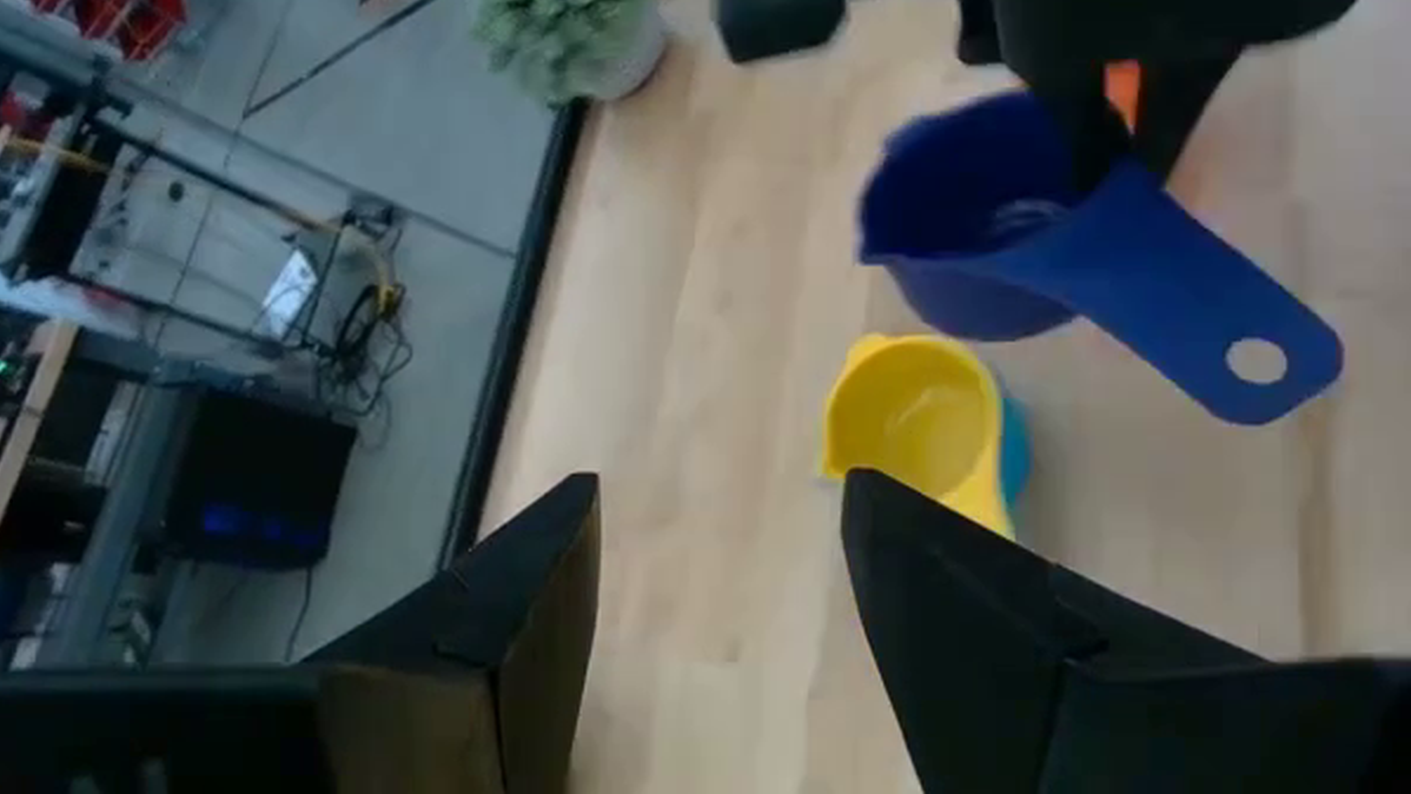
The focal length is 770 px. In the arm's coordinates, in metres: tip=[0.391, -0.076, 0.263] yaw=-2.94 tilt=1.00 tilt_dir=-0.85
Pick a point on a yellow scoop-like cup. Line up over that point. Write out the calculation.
Yellow scoop-like cup: at (922, 415)
Going straight down, the gripper lands at: (1105, 671)
Error right in the picture: about -0.048 m
Error up in the picture: about 0.115 m
Picture right, in the arm's axes = (cos(yaw), sin(yaw)) = (cos(-2.94), sin(-2.94)) = (-0.980, -0.200)
Picture up, in the arm's axes = (-sin(yaw), cos(yaw)) = (0.200, -0.980)
Move = error right * picture right + error up * picture up = -0.048 * (-0.980, -0.200) + 0.115 * (0.200, -0.980) = (0.070, -0.103) m
Goal = tip + move = (0.391, -0.076) + (0.070, -0.103) = (0.461, -0.179) m
Length of the move = sqrt(0.070^2 + (-0.103)^2) = 0.125 m
Lined up before moving (within 0.02 m)? 0.125 >= 0.02, so no
